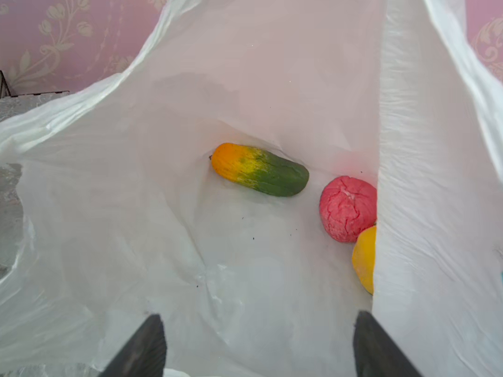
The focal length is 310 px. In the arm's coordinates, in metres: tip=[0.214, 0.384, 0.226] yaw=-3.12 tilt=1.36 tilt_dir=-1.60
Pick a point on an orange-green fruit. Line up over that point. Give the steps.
Orange-green fruit: at (246, 165)
Going straight down, the gripper lands: below the picture
Error right in the picture ≈ 0.018 m
Error up in the picture ≈ 0.252 m
Picture right, in the arm's axes = (cos(yaw), sin(yaw)) = (cos(-3.12), sin(-3.12)) = (-1.000, -0.022)
Picture up, in the arm's axes = (-sin(yaw), cos(yaw)) = (0.022, -1.000)
Move = error right × picture right + error up × picture up = 0.018 × (-1.000, -0.022) + 0.252 × (0.022, -1.000) = (-0.012, -0.252) m
Goal = tip + move = (0.214, 0.384) + (-0.012, -0.252) = (0.202, 0.132) m
Distance to move = √((-0.012)² + (-0.252)²) = 0.252 m
Lined up before the move (within 0.02 m)? 0.252 ≥ 0.02, so no
